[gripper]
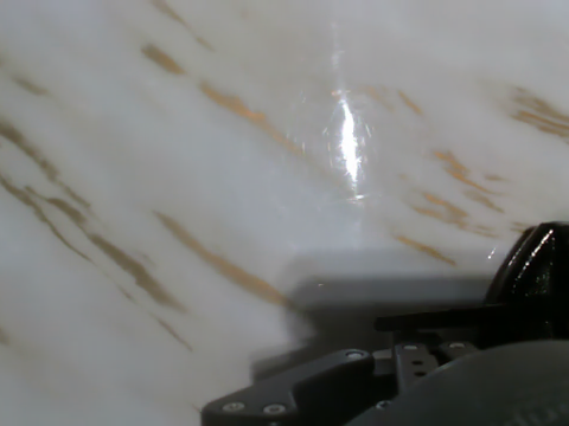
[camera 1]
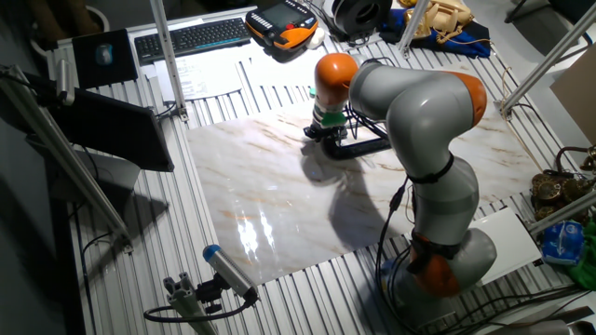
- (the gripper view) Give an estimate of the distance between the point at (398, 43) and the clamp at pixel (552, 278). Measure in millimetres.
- That's roughly 116 millimeters.
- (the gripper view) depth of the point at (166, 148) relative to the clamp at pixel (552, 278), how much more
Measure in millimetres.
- My estimate is 33 millimeters.
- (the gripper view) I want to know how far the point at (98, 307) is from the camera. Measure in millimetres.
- I'd estimate 237 millimeters.
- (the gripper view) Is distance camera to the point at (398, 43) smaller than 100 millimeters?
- No
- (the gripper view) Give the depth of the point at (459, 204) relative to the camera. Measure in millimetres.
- Somewhere near 226 millimeters.
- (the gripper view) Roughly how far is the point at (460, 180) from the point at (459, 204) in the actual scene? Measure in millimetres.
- 10 millimeters or so.
